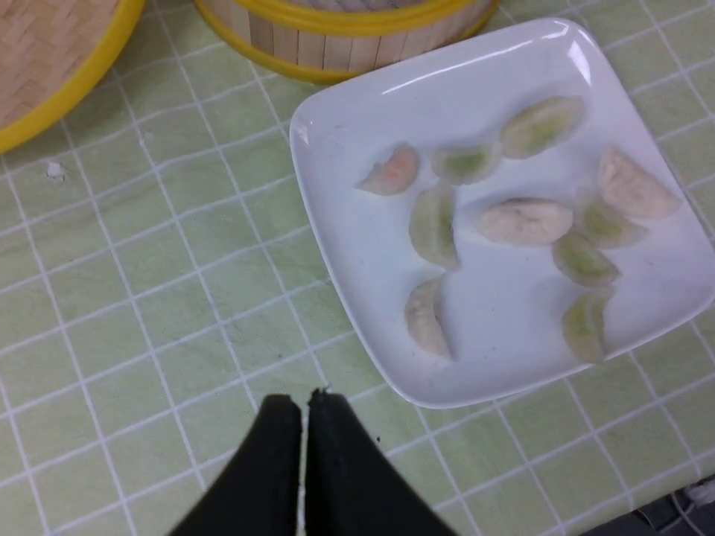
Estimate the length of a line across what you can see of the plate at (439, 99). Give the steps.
Physical size: about 23.7 cm
Edges: (438, 49), (560, 377)
Size in the image = sqrt((560 - 438)^2 + (377 - 49)^2) = 350 px
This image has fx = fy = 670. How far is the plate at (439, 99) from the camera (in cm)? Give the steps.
Depth = focal length * physical size / size in the image = 670 * 23.7 / 350 = 45.4 cm
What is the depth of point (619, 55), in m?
0.496
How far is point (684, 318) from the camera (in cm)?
42.0
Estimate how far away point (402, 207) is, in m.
0.458
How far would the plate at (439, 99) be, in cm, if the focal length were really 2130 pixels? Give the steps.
Depth = focal length * physical size / size in the image = 2130 * 23.7 / 350 = 144.2 cm
